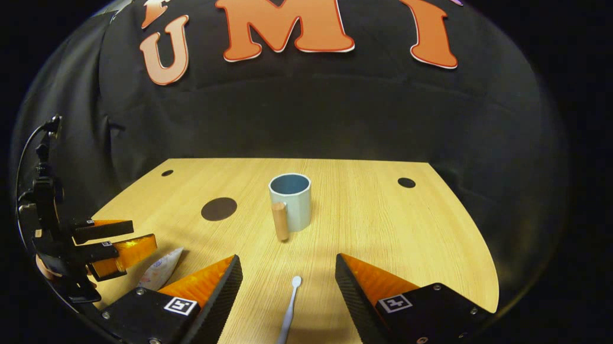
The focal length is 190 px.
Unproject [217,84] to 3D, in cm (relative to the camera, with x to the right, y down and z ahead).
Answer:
(-27.3, -32.3, 49.4)

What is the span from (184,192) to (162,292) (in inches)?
19.53

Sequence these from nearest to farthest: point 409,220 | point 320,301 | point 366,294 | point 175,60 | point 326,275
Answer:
point 366,294
point 320,301
point 326,275
point 409,220
point 175,60

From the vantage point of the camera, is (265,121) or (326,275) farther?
(265,121)

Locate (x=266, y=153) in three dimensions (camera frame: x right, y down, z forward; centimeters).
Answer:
(-13.7, -7.3, 65.2)

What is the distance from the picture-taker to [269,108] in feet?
1.770

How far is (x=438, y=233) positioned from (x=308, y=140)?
0.472 meters

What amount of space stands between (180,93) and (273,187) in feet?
1.828

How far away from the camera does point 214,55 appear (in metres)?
0.424

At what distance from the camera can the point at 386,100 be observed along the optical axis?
0.467 meters

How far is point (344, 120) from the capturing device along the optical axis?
535 mm

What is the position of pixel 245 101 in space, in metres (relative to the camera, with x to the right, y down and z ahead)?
(-0.183, -0.250, 0.531)

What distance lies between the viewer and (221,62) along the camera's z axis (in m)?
0.443

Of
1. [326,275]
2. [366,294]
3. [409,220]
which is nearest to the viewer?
[366,294]

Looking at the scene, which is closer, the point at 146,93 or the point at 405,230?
the point at 405,230

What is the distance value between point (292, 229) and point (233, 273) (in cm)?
22.4

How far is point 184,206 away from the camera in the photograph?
408mm

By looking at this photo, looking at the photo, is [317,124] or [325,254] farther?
[317,124]

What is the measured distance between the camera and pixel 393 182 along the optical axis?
480 millimetres

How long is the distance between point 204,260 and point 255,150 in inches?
18.57

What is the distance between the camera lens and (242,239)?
314 millimetres

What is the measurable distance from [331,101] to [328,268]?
0.466 m

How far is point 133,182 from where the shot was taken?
0.586 m
